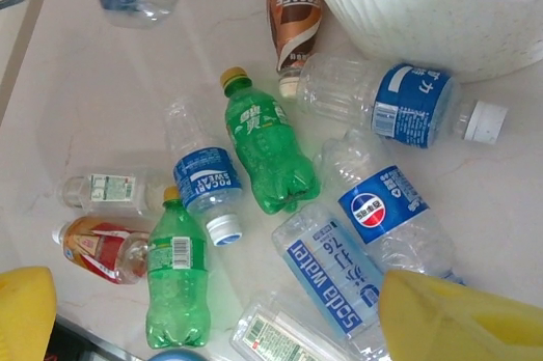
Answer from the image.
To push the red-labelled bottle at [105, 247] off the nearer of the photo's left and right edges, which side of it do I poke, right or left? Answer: right
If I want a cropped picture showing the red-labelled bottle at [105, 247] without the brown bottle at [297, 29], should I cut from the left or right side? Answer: right
